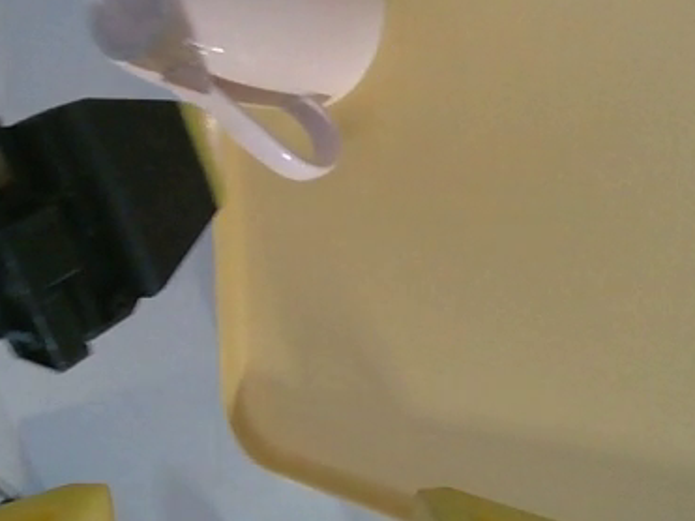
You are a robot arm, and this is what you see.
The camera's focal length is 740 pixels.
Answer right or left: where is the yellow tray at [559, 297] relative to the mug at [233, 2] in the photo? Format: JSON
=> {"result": "right"}
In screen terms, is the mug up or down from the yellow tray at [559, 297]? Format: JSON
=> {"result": "up"}
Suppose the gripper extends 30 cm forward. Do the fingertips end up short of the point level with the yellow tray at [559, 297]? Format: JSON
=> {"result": false}
